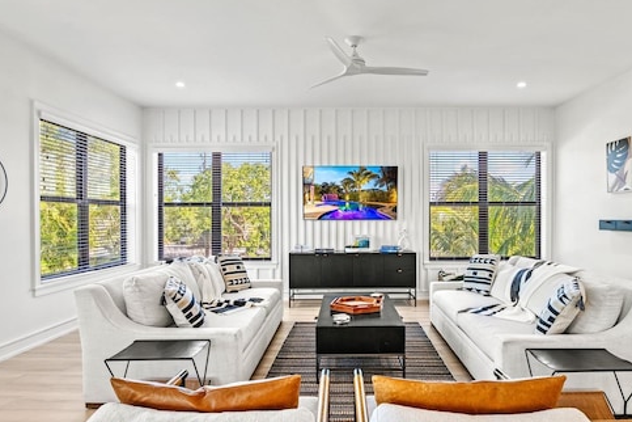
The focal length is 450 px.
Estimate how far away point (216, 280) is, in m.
4.45
